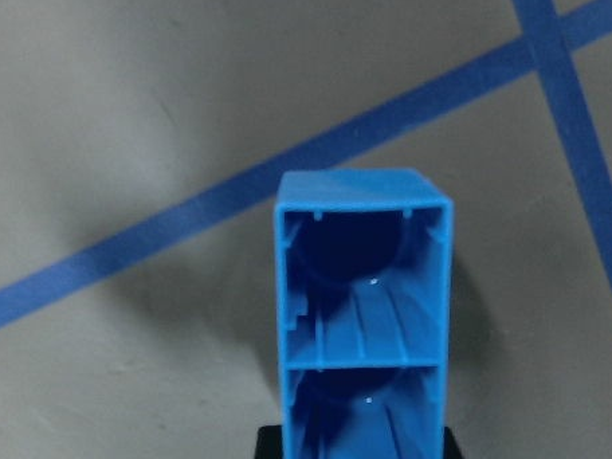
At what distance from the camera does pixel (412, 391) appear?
14.7 centimeters
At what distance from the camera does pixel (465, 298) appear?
18.6 centimeters
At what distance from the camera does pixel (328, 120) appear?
17.1 centimeters
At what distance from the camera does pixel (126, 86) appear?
16.6 centimeters
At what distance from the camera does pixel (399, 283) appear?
15.3 centimeters
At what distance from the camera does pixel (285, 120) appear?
17.0 centimeters
